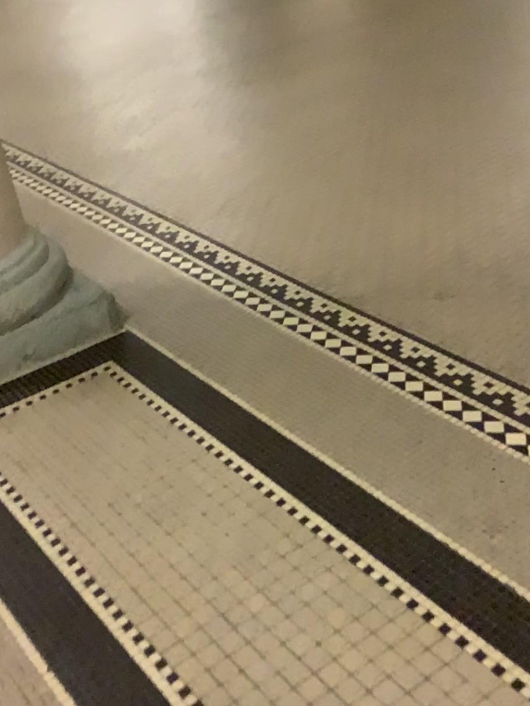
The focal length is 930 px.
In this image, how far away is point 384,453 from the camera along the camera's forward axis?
207 cm

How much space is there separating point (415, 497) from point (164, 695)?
2.21ft

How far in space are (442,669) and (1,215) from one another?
170 centimetres

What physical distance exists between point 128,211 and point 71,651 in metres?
2.18

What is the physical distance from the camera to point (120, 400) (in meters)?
2.40

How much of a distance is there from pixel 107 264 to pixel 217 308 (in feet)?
1.86

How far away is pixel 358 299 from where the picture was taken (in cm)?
272

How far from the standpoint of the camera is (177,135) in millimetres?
4250

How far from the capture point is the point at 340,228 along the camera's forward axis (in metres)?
3.16

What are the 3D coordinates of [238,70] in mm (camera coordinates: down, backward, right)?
(-1512, -5057, -138)

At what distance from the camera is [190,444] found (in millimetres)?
2189

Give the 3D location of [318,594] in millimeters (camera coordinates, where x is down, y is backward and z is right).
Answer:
(451, -1723, 100)

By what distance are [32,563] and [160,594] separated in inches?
11.9

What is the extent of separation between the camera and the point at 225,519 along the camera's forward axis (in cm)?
194

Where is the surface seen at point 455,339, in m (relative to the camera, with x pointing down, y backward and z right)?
(-0.04, -2.47, 0.50)

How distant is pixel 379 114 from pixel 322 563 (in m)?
2.79

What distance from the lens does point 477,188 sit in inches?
130

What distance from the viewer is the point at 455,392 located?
88.9 inches
